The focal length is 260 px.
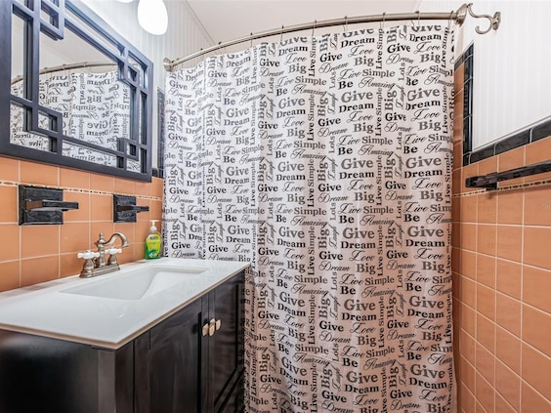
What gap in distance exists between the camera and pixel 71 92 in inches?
39.4

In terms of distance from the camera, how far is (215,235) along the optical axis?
144 centimetres

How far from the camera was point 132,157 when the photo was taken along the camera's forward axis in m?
1.31

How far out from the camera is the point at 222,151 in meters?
1.43

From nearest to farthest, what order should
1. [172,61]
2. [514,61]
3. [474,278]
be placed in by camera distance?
[514,61]
[474,278]
[172,61]

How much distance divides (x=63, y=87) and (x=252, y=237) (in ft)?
3.29

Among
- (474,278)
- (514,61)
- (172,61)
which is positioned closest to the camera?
(514,61)

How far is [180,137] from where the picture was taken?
1.52 metres

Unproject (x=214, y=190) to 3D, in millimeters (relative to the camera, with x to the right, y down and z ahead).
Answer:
(-341, -87, 1447)

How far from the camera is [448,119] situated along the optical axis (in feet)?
3.93

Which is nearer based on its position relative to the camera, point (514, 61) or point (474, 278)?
point (514, 61)

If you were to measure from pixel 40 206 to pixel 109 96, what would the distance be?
0.62 m

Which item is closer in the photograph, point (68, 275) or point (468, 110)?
point (68, 275)

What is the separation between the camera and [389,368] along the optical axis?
4.11 ft

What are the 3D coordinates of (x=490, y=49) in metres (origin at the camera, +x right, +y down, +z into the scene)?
(0.82, -0.60, 1.04)

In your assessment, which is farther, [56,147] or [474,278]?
[474,278]

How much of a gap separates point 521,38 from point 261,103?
38.7 inches

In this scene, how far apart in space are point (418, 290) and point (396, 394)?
50 centimetres

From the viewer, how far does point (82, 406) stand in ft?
1.81

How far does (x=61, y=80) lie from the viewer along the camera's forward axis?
96 cm

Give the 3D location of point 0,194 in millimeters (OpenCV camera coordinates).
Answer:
(-842, -36, 772)

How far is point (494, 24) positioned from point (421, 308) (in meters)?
1.16

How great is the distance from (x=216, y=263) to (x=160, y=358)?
2.18 ft
